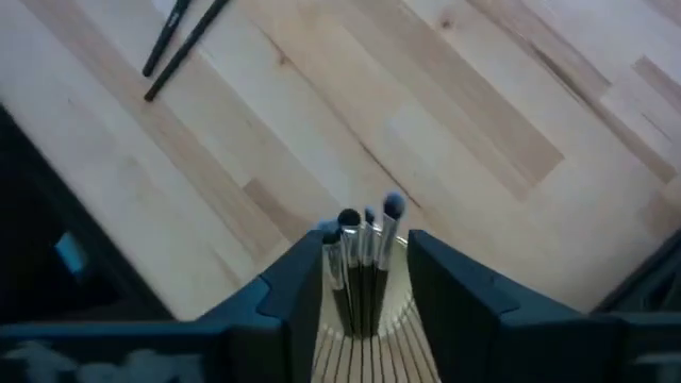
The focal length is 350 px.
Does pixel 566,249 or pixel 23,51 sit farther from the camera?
pixel 23,51
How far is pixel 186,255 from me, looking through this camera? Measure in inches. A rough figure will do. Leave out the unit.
10
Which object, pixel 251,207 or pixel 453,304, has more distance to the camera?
pixel 251,207
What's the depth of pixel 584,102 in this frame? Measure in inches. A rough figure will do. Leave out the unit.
9
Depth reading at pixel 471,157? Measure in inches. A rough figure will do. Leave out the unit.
9
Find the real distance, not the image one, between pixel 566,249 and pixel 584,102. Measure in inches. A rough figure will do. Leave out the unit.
4
